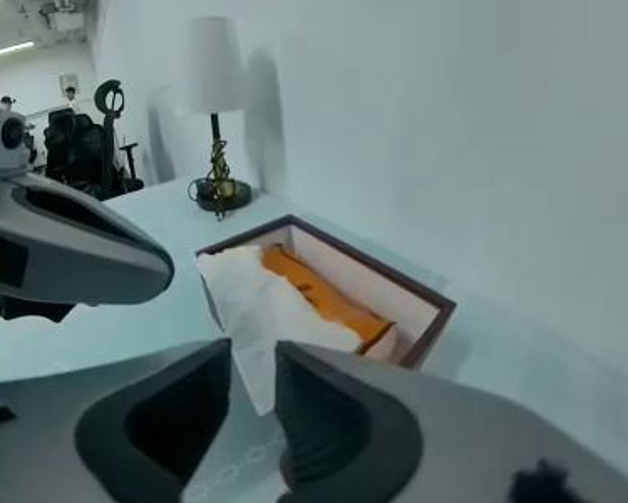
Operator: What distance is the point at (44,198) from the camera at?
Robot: 83 mm
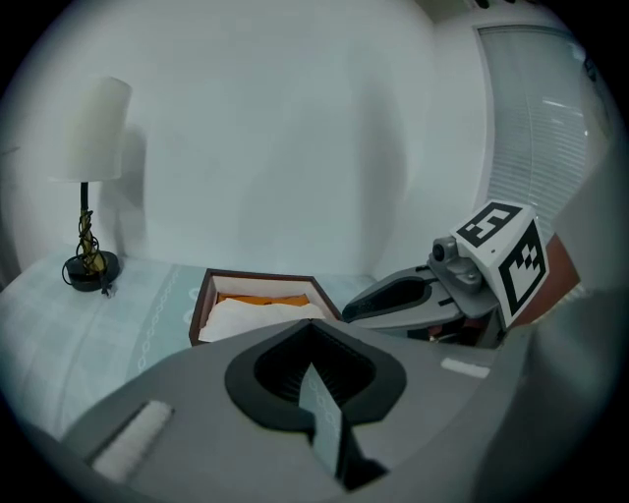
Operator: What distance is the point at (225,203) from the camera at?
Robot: 315 mm
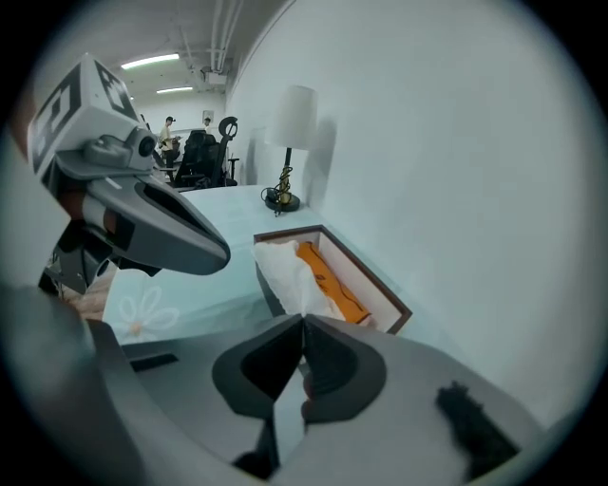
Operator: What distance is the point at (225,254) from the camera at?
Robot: 96 mm
